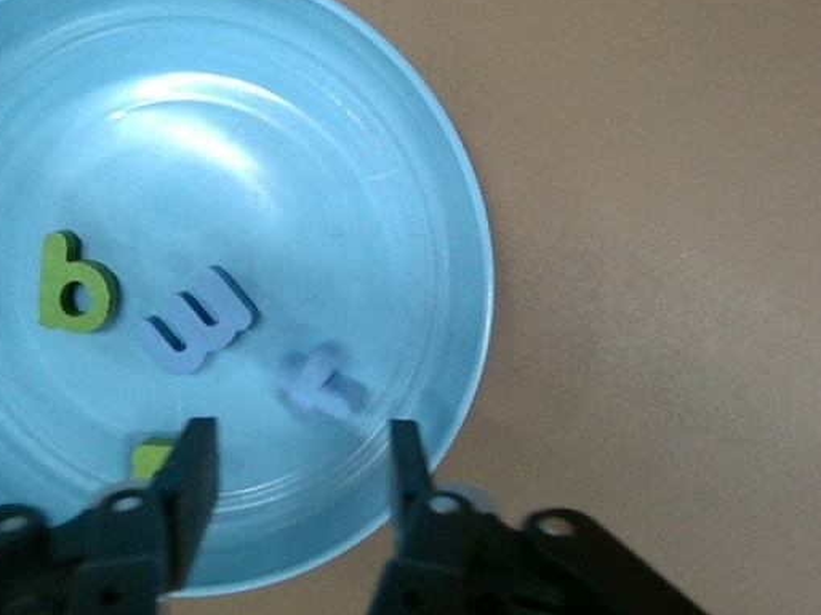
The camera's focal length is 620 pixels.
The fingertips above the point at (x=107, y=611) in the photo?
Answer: yes
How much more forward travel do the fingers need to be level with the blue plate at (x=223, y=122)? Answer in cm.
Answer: around 4.7 centimeters
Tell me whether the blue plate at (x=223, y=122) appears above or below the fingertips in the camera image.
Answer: above
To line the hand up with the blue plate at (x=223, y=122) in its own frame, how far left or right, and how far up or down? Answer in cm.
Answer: 2.8 centimeters left, 9.7 centimeters up
